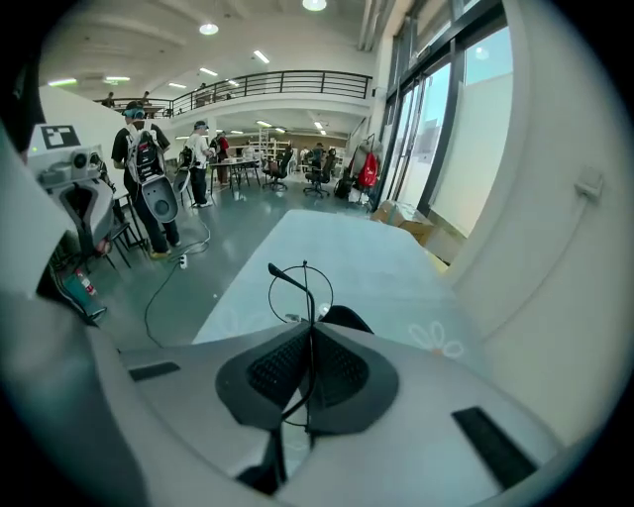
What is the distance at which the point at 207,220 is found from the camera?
206.7 centimetres

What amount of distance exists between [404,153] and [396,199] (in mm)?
676

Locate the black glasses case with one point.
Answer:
(345, 318)

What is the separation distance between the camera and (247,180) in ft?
12.177

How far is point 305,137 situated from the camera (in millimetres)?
3719

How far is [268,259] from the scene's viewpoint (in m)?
0.383

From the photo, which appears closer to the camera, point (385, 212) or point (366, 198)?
point (385, 212)

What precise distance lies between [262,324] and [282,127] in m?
5.170

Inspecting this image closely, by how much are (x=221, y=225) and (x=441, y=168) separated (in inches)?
109.28

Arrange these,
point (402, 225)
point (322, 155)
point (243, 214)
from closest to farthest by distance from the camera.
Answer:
point (402, 225), point (243, 214), point (322, 155)

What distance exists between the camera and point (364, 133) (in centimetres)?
305.5

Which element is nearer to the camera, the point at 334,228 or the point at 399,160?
the point at 334,228

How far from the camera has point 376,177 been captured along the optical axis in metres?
2.531

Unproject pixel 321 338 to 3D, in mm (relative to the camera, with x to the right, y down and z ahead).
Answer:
(4, 60, 94)

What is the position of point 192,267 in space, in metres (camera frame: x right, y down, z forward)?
(-1.245, 0.177, 1.256)

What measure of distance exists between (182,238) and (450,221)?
3.005m

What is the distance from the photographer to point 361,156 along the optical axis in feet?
8.507

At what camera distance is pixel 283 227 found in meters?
0.542
